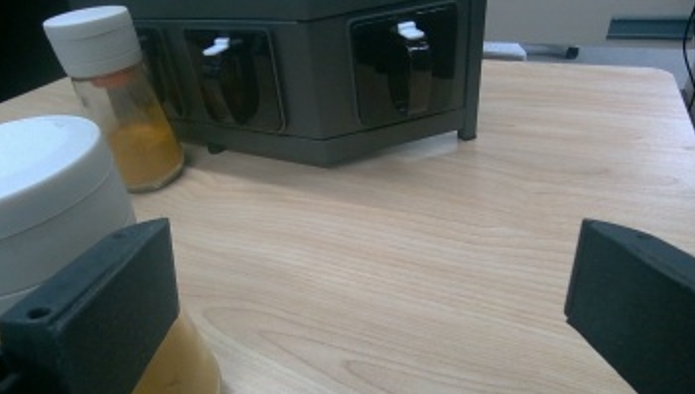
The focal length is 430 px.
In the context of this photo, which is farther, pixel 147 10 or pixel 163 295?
pixel 147 10

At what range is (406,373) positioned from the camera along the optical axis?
21.8 centimetres

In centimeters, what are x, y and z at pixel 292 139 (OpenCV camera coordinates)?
(-4.9, -5.1, 38.3)

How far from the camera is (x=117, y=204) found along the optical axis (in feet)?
0.447

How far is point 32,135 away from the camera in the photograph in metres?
0.134

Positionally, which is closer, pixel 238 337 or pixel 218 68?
pixel 238 337

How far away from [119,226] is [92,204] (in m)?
0.012

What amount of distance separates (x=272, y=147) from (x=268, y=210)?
7.7cm

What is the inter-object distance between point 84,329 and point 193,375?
0.136 metres

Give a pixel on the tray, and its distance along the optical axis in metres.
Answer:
(309, 58), 0.327 metres

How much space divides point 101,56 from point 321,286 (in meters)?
0.237

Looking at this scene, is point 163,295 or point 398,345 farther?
point 398,345

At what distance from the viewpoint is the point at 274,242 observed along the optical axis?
31.3cm

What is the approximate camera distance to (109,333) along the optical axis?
67 mm

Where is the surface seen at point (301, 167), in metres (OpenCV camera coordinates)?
(-0.043, -0.027, 0.402)

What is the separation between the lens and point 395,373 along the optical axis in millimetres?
219

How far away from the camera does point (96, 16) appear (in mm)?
314

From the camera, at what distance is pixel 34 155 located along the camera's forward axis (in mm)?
123
